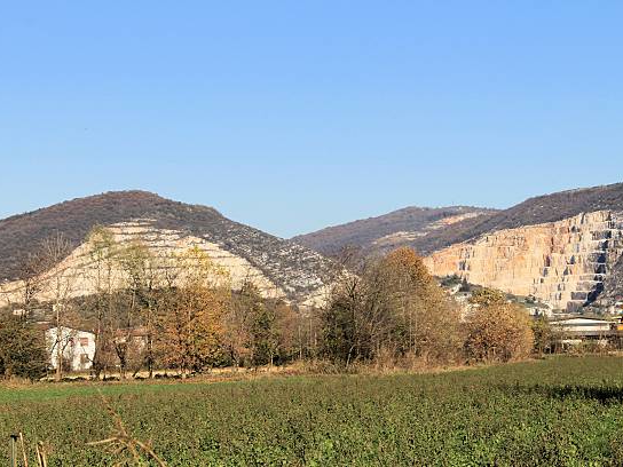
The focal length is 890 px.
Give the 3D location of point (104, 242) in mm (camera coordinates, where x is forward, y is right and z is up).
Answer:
(75467, -17469, -729)

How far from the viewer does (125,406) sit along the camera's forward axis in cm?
3609

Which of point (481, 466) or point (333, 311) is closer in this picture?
point (481, 466)

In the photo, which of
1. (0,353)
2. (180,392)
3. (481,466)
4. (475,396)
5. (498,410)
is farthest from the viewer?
(0,353)

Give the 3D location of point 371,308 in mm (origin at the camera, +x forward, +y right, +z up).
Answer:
(74368, 5033, -6281)

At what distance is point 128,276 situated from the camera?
79135mm

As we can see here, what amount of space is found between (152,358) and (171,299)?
208 inches

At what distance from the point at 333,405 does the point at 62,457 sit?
1464 cm

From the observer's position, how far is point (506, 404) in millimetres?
33639

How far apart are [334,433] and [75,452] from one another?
7.14 metres

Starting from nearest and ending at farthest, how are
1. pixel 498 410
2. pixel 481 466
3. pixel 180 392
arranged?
pixel 481 466 → pixel 498 410 → pixel 180 392

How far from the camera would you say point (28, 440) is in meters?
25.8

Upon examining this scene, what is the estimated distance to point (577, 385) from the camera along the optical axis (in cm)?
4610

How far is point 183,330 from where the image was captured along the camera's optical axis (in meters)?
71.5

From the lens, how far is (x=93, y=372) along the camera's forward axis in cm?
7109

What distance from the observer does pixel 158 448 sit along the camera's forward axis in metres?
22.6

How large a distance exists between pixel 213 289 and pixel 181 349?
31.8ft

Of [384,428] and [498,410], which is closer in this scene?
[384,428]

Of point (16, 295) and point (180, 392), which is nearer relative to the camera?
point (180, 392)

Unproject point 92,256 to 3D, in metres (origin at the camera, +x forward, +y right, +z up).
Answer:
(78.56, -19.29, -2.07)

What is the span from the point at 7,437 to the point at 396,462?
525 inches

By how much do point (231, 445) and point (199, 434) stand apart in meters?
2.22

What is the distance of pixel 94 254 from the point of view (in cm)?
7793
